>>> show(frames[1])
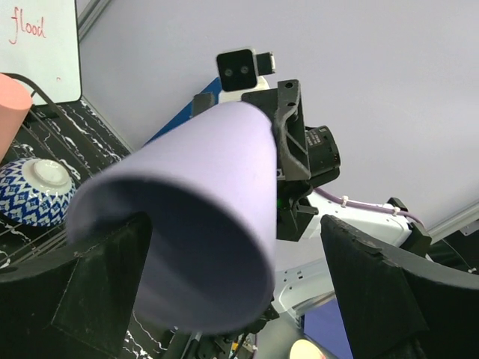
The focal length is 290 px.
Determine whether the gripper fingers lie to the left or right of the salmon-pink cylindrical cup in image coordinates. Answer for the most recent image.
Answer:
right
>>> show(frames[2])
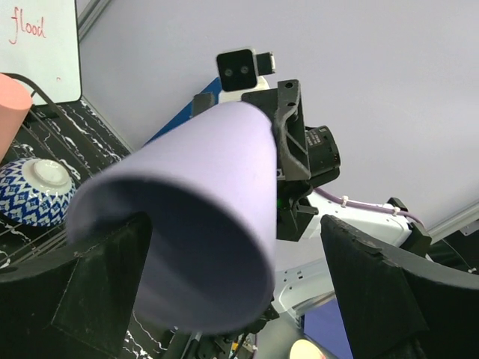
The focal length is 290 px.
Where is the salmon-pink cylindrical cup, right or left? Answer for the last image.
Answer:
left
